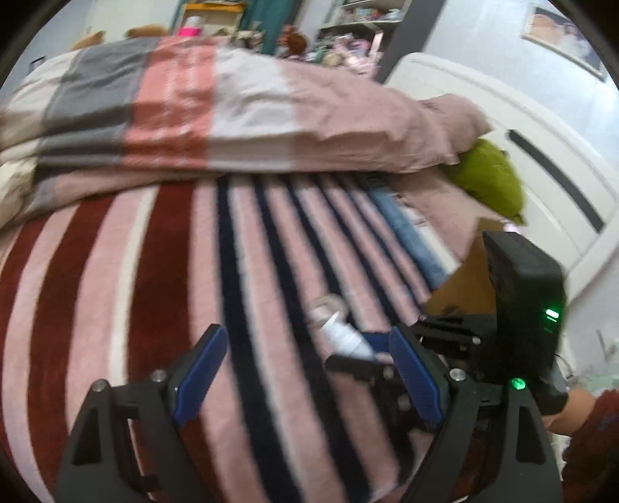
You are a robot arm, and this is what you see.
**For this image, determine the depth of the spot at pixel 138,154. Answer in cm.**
29

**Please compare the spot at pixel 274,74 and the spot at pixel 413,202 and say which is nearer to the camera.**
spot at pixel 274,74

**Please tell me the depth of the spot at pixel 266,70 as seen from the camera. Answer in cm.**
39

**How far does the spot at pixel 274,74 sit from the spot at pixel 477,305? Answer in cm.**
57

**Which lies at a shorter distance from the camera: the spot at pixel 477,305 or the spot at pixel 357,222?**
spot at pixel 477,305

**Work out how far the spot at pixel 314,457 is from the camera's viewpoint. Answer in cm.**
16

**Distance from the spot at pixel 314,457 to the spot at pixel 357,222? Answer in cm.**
40

